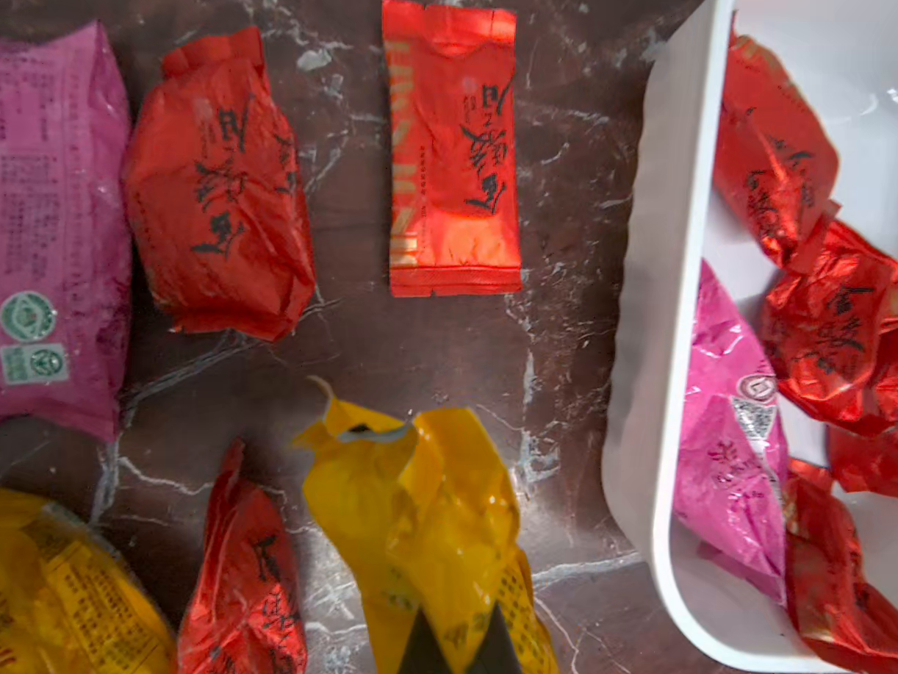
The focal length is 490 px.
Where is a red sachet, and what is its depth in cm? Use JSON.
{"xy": [450, 48], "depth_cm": 19.6}
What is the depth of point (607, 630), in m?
0.227
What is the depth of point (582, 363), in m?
0.222
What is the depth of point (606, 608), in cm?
22.7
